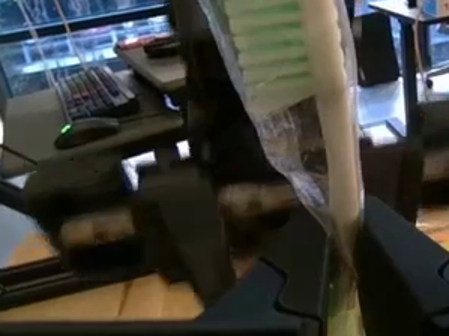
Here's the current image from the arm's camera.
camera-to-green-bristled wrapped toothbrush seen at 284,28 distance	8 centimeters
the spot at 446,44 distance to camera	351 centimeters
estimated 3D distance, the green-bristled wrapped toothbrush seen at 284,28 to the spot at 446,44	394 centimeters
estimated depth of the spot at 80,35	352 centimeters
